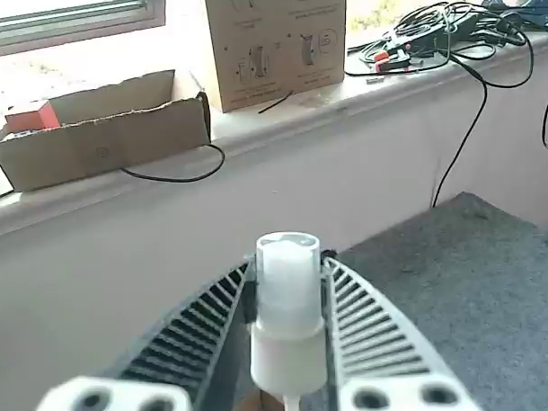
**Question:** please estimate depth for pixel 534,102
Answer in centimetres.
**Answer:** 77.2

**Question:** please estimate depth for pixel 17,299
Answer in centimetres.
**Answer:** 42.8

**Question:** please estimate depth for pixel 339,195
Answer in centimetres.
**Answer:** 62.3

**Question:** please estimate depth for pixel 257,406
Answer in centimetres.
**Answer:** 42.9

**Question:** please estimate depth for pixel 69,148
Answer in centimetres.
**Answer:** 38.0

**Question:** please estimate depth for pixel 536,22
Answer in centimetres.
**Answer:** 64.0

